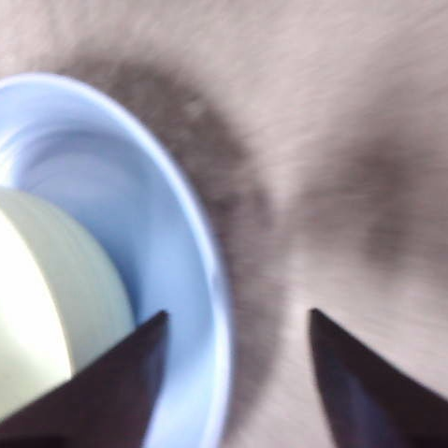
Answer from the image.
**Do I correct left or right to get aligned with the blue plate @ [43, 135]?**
left

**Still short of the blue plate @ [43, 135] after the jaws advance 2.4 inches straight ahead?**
Yes

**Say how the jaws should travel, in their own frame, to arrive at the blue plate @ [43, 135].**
Left: 3.6 inches / up: 1.5 inches / forward: 3.7 inches

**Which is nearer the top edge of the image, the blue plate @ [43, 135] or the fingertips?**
The blue plate @ [43, 135]

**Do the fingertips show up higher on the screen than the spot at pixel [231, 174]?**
No

